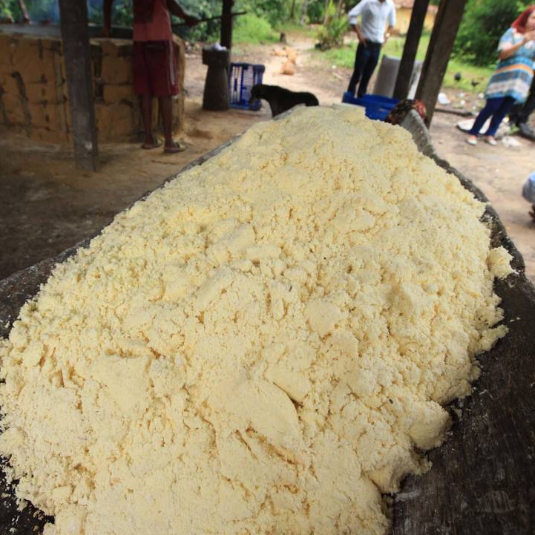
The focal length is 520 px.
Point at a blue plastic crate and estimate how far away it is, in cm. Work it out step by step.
Location: (372, 104)
Edge pixels: (343, 96), (393, 108)
Size in the image = sqrt((393 - 343)^2 + (108 - 96)^2) = 51 px
Physical size: about 47.0 cm
Distance = focal length * physical size / size in the image = 520 * 47.0 / 51 = 479.2 cm
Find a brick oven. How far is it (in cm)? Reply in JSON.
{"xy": [43, 83], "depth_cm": 461.1}
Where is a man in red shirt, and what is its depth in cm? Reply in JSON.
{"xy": [151, 30], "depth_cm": 426.3}
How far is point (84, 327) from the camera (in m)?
1.709
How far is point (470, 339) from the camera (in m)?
1.693
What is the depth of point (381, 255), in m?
1.787
